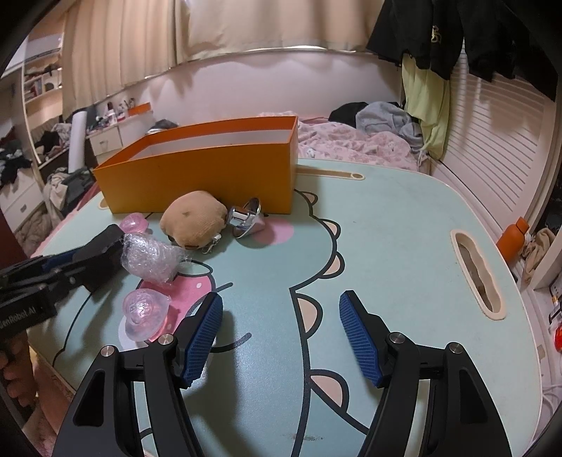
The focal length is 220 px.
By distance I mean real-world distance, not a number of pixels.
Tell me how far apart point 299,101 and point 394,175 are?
1.259 meters

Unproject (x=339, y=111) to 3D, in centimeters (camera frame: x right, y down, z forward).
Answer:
(36.6, -79.0, 113.7)

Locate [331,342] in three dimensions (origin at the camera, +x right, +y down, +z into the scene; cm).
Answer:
(2.7, 5.5, 10.4)

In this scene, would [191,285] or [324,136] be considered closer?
[191,285]

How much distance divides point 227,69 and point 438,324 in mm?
1610

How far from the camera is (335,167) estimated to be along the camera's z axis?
0.275 metres

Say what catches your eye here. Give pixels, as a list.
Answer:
- orange bottle (511, 239)
- slot handle (478, 274)

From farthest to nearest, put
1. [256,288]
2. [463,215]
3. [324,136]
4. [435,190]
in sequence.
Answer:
[324,136], [435,190], [463,215], [256,288]

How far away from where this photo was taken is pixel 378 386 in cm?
5.8

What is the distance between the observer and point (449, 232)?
16.5 centimetres

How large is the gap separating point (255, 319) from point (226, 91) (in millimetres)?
1560

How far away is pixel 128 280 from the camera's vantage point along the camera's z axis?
0.139 m

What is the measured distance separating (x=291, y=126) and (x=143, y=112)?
5.348 feet

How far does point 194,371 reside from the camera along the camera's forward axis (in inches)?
2.62

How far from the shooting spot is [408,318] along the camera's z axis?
0.358 feet

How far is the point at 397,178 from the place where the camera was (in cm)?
25.1

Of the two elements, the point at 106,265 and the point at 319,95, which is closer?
the point at 106,265

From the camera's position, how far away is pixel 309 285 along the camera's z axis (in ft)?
0.439
